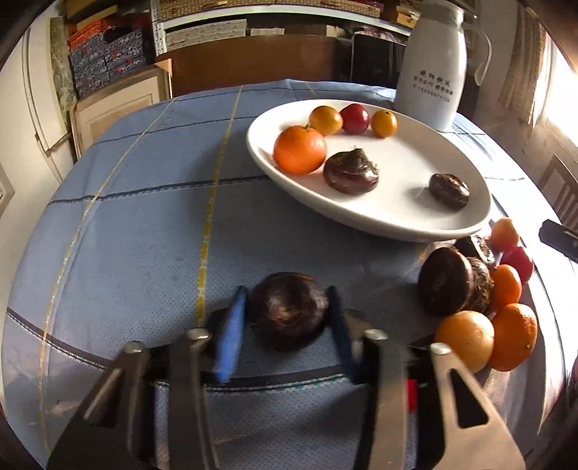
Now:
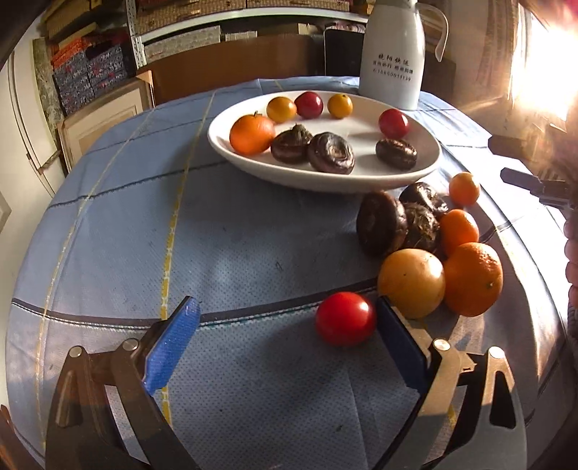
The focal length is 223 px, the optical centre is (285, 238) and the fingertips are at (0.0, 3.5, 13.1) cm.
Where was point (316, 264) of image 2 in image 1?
[376, 321]
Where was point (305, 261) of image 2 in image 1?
[366, 318]
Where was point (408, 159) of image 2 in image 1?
[463, 200]
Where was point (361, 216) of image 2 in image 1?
[426, 271]
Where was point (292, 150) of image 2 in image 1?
[351, 179]
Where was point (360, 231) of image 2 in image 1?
[423, 287]
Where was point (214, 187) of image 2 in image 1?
[253, 210]
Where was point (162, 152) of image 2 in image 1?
[185, 153]
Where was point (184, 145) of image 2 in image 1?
[211, 148]
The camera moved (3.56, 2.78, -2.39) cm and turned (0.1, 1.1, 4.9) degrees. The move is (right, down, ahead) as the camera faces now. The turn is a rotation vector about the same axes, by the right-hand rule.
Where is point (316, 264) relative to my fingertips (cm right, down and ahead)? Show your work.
Same point in image 1: (376, 321)
Lens distortion: too large to triangulate
Depth ≈ 14.1 cm
Right of the camera = (x - centre x) × depth / focal length = (316 - 285) × 14.1 / 223 = 2.0 cm
Down from the camera = (y - centre y) × depth / focal length = (264 - 238) × 14.1 / 223 = 1.6 cm
From the fingertips = (right, down, depth) - fingertips = (2.0, 1.6, 14.1) - (0.0, 3.5, 13.1) = (2.0, -1.9, 1.0) cm
Is that point where the fingertips would close? maybe
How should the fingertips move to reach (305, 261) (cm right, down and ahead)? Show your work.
Same point in image 1: (366, 318)
Lens distortion: too large to triangulate
Depth ≈ 14.3 cm
Right of the camera = (x - centre x) × depth / focal length = (305 - 285) × 14.3 / 223 = 1.3 cm
Down from the camera = (y - centre y) × depth / focal length = (261 - 238) × 14.3 / 223 = 1.5 cm
From the fingertips = (right, down, depth) - fingertips = (1.3, 1.5, 14.3) - (0.0, 3.5, 13.1) = (1.3, -2.0, 1.2) cm
Is that point where the fingertips would close? no
